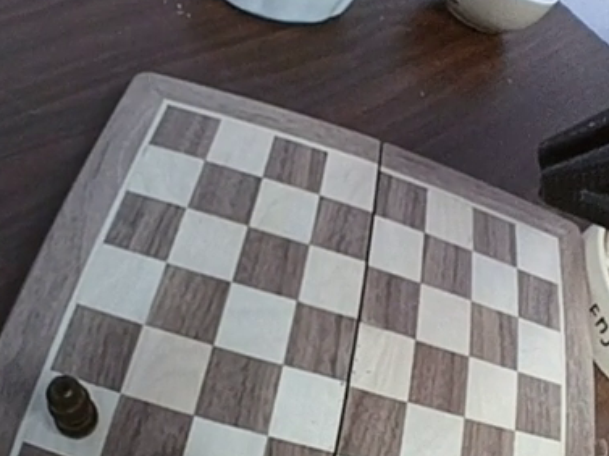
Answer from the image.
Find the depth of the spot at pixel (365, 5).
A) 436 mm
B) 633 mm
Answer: A
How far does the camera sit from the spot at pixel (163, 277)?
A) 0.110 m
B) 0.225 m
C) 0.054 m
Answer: B
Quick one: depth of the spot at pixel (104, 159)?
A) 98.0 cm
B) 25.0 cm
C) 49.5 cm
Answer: B
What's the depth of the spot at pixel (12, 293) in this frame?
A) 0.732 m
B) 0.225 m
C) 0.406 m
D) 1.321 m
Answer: B
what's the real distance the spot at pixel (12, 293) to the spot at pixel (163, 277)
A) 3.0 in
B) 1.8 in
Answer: A
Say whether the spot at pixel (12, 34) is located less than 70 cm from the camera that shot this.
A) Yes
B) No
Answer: A
